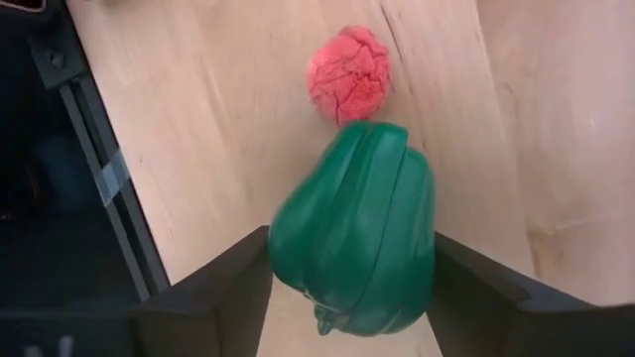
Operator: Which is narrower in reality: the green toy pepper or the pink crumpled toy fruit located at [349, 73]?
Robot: pink crumpled toy fruit
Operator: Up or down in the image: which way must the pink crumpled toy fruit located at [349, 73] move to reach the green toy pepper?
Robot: down
